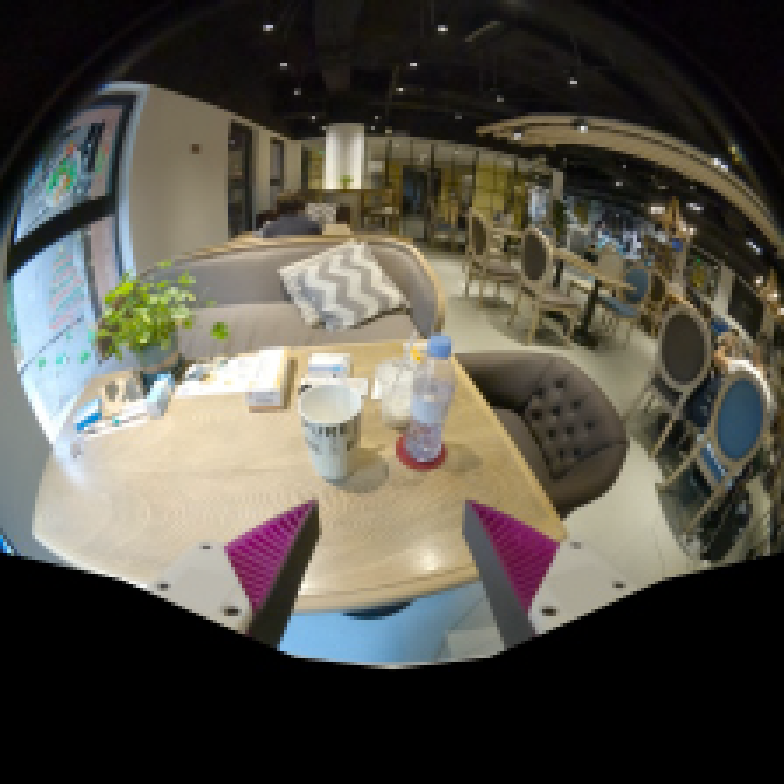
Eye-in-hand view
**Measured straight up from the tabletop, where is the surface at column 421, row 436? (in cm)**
6.4 centimeters

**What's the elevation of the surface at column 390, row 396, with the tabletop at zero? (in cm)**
5.9 centimeters

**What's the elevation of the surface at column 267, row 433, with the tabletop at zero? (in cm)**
0.0 centimeters

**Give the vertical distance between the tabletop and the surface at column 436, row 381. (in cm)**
16.8 centimeters

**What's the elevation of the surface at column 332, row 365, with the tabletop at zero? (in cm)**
1.7 centimeters

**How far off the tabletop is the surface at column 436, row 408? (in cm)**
12.4 centimeters

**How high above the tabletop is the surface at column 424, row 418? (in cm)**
10.4 centimeters

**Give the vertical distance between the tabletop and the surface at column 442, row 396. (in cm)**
14.5 centimeters

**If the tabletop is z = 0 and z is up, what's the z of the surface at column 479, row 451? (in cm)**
0.0 centimeters

